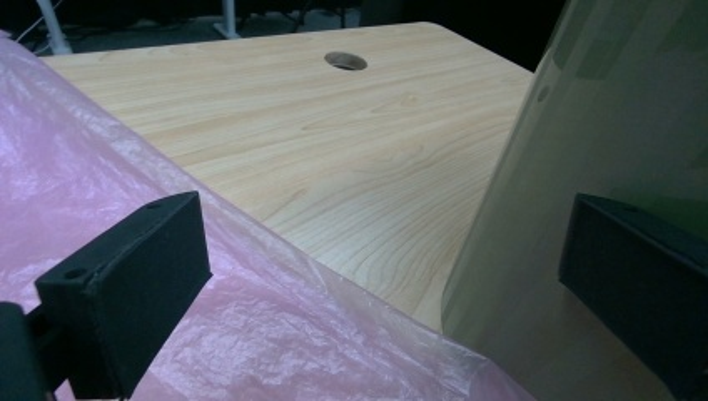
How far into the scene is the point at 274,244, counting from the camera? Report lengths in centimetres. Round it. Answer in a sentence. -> The distance between the lens and the point at 274,244 is 21 centimetres.
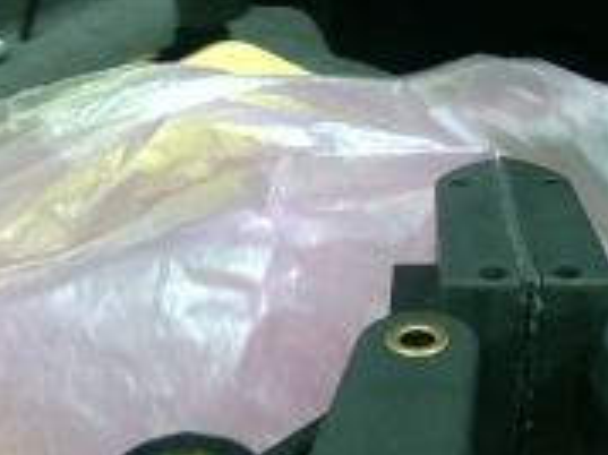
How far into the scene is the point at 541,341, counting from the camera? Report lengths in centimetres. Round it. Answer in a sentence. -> The distance between the lens and the point at 541,341 is 8 centimetres.
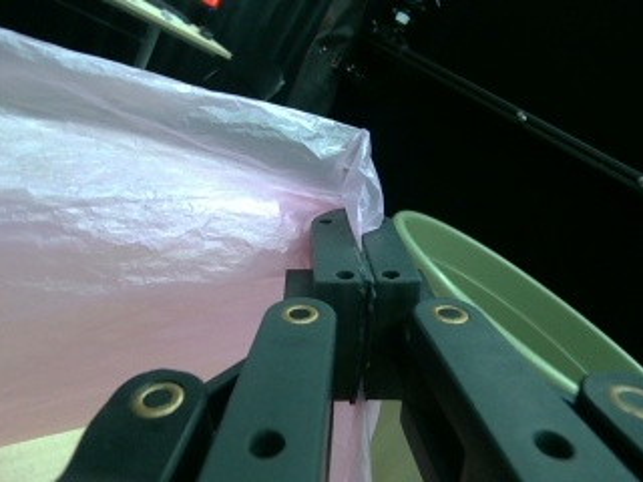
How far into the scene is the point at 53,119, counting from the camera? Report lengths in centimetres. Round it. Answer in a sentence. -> The distance between the lens and the point at 53,119 is 15 centimetres.
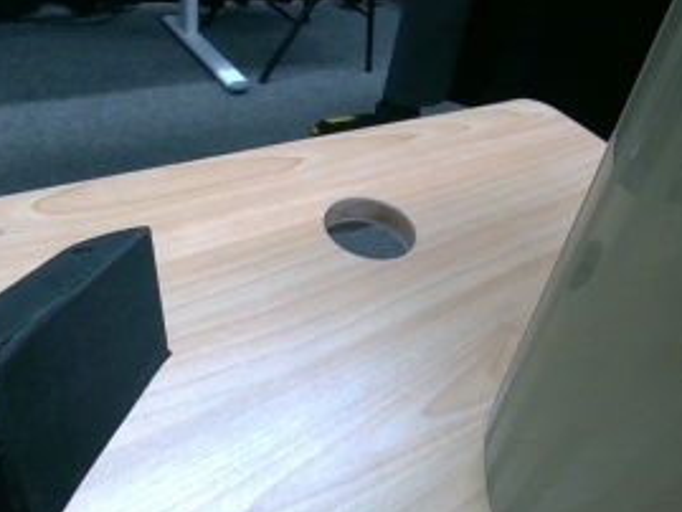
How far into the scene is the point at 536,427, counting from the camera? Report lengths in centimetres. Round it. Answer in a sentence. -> The distance between the lens and the point at 536,427 is 16 centimetres.
